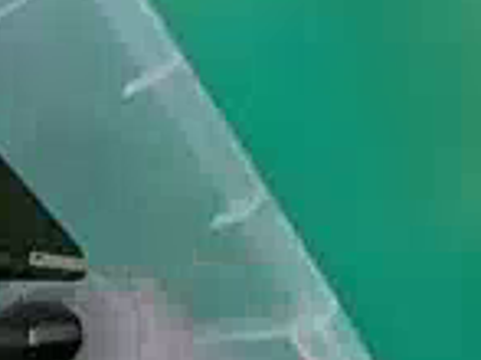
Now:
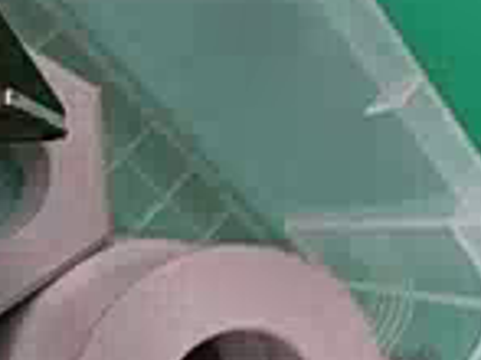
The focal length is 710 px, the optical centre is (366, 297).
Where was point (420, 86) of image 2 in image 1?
[264, 204]
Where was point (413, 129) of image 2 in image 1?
[256, 243]
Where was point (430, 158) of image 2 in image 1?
[272, 267]
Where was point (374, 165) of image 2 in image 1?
[216, 278]
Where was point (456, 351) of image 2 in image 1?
out of view
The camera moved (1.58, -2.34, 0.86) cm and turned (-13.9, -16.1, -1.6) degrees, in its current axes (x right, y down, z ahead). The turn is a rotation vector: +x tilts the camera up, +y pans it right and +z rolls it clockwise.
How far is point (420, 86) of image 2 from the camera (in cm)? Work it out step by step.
Same point in image 1: (264, 204)
Lens distortion: small
With the camera's turn undone = (264, 204) rotated by (13.9, 16.1, 1.6) degrees = (471, 18)
Disparity in y = 18 - 86 = -68 px
Pixels from centre = 18 - 297 = -279 px
Depth = (focal length * move down - pixels from centre * move ahead) / disparity = (710 * (-2.34) - (-279) * 0.86) / (-68) = (-1661.4 - (-239.94)) / (-68) = -1421.46 / (-68) = 20.9 cm
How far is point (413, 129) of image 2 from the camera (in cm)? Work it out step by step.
Same point in image 1: (256, 243)
Lens distortion: small
With the camera's turn undone = (256, 243) rotated by (13.9, 16.1, 1.6) degrees = (462, 62)
Disparity in y = 62 - 129 = -67 px
Pixels from centre = 62 - 297 = -235 px
Depth = (focal length * move down - pixels from centre * move ahead) / disparity = (710 * (-2.34) - (-235) * 0.86) / (-67) = (-1661.4 - (-202.1)) / (-67) = -1459.3 / (-67) = 21.8 cm
